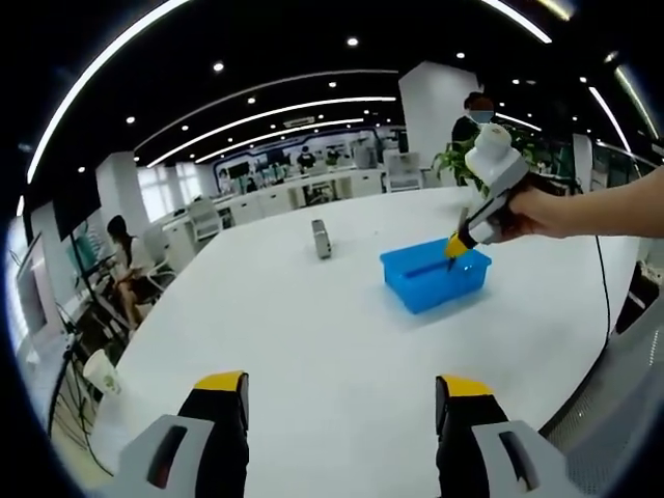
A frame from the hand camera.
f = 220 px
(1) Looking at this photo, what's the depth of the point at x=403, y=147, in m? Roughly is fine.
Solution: Somewhere near 4.21 meters.
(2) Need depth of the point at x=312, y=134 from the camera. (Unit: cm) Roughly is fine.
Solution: Looks like 445 centimeters.
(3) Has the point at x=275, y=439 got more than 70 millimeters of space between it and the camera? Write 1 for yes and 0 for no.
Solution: 1
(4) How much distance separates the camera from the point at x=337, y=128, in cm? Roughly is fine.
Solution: It's 446 centimeters away.
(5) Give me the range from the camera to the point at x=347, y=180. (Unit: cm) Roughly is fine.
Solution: I'd estimate 279 centimeters.
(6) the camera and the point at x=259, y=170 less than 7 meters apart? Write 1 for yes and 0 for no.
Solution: 1
